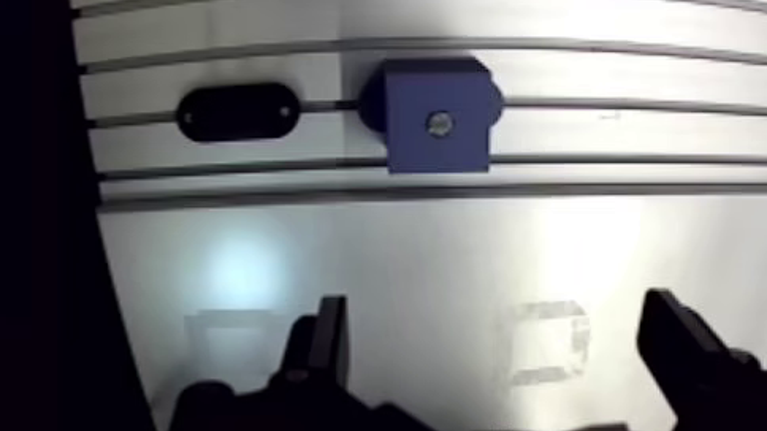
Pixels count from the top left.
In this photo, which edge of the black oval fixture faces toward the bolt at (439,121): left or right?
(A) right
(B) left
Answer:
A
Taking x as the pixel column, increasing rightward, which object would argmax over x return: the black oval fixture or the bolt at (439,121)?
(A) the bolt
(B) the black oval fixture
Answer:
A
